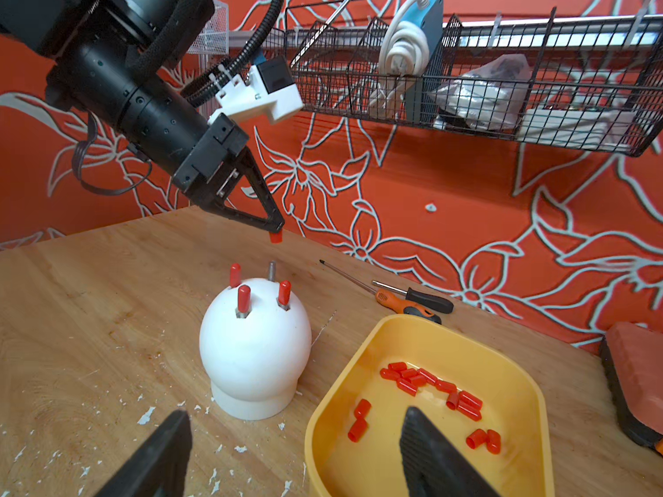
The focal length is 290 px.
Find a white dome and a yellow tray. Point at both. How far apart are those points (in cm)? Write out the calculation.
White dome: pixel (255, 340), depth ≈ 27.1 cm
Yellow tray: pixel (380, 441), depth ≈ 30.0 cm
Gap across the image ≈ 16.1 cm
Depth gap = 30.0 − 27.1 = 2.9 cm
Distance = √(gap across the image² + depth gap²) = √(16.1² + 2.9²) = 16.4 cm
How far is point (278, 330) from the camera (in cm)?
27.7
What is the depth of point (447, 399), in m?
0.350
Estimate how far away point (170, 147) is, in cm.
25.1
